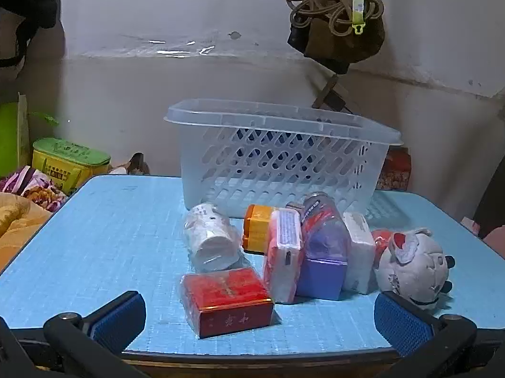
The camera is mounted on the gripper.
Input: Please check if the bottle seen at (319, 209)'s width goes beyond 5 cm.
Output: No.
